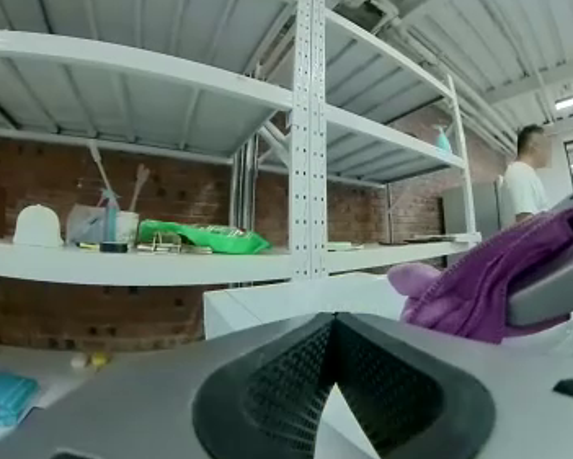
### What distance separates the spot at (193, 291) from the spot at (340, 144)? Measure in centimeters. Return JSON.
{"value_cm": 89.6}

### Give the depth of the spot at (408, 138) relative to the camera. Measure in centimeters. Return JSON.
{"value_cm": 81.4}

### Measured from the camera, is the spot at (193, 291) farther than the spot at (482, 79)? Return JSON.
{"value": false}

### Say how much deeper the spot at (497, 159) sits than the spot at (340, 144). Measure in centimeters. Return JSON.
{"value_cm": 227.9}

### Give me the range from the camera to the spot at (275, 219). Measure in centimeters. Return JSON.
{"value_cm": 128.7}

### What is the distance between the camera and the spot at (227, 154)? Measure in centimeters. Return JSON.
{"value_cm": 106.7}

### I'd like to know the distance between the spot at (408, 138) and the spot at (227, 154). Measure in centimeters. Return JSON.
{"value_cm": 76.8}

